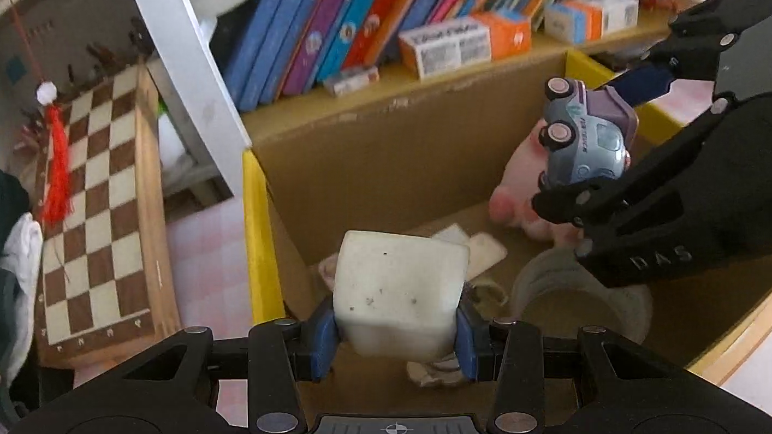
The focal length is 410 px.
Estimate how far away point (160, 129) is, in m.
0.384
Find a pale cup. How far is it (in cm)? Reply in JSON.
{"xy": [577, 292], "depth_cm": 25.1}
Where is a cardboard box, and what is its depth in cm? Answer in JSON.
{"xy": [397, 156], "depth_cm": 27.1}
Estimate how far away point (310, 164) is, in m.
0.254
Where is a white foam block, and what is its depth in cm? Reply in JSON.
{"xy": [400, 290], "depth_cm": 13.7}
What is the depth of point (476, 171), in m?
0.301
